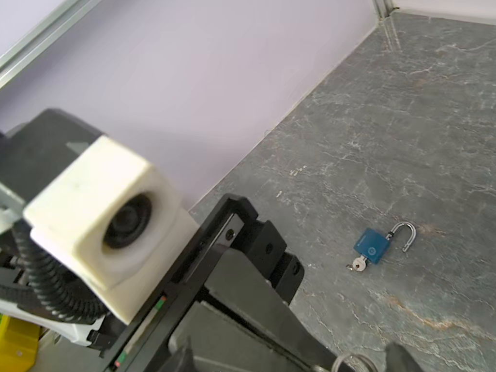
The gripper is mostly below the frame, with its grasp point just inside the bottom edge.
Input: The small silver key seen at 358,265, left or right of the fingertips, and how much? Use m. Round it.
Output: right by 0.10
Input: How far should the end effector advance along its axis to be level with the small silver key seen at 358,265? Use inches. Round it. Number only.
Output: 11
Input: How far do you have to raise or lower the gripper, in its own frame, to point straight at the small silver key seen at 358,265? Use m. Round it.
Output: down by 0.21
